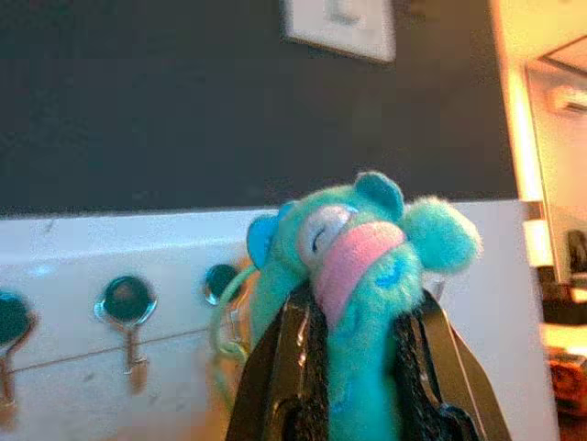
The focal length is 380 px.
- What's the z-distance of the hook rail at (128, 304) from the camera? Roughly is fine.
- 171 millimeters
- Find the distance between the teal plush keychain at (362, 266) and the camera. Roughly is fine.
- 83 millimeters
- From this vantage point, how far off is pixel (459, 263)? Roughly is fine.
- 90 millimeters
